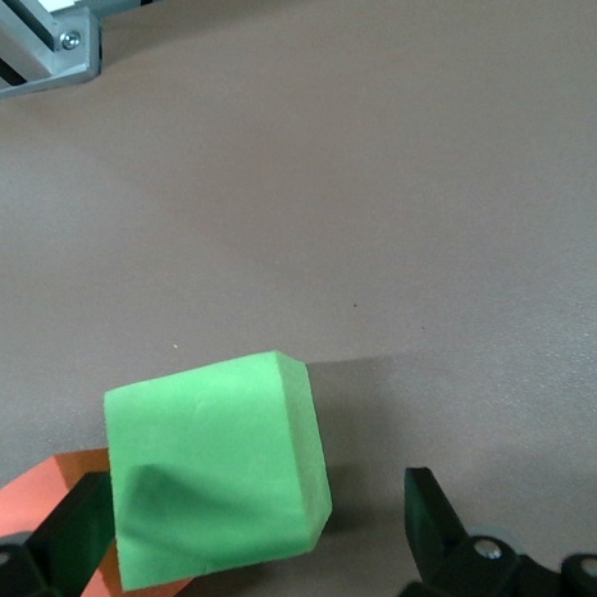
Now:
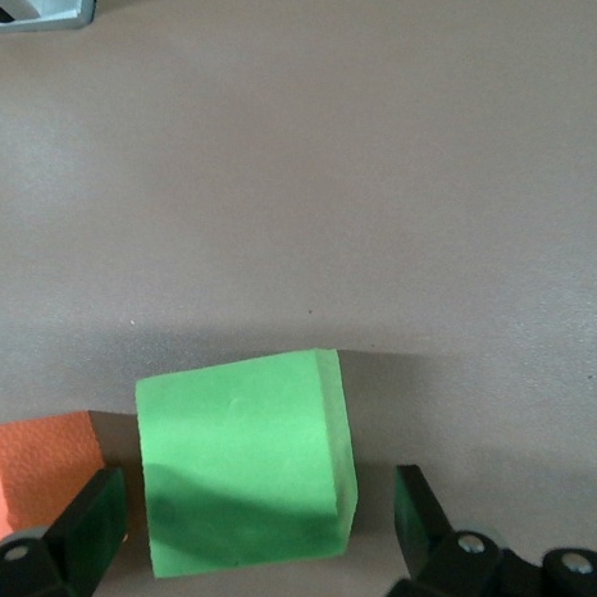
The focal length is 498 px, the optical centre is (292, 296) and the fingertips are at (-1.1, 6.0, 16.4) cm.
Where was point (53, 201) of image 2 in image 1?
[73, 240]
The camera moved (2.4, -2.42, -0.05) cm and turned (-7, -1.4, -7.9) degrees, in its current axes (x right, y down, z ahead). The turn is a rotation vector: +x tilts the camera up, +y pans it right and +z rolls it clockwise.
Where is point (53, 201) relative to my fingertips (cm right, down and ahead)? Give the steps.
Same point in image 1: (73, 240)
Lens distortion: small
Without the rotation = (73, 240) rotated by (7, 1.4, 7.9) degrees = (96, 149)
Disparity in y = 149 - 201 = -52 px
Pixels from centre = 149 - 296 = -147 px
Depth = (focal length * move down - pixels from centre * move ahead) / disparity = (498 * (-2.42) - (-147) * (-0.05)) / (-52) = (-1205.16 - 7.35) / (-52) = -1212.51 / (-52) = 23.3 cm
Right of the camera = (x - centre x) * depth / focal length = (53 - 292) * 23.3 / 498 = -11.2 cm
Down from the camera = (y - centre y) * depth / focal length = (201 - 296) * 23.3 / 498 = -4.4 cm
From the fingertips = (right, down, depth) - fingertips = (-11.2, -4.4, 23.3) - (-1.1, 6.0, 16.4) = (-10.1, -10.4, 6.9) cm
Between the fingers? no
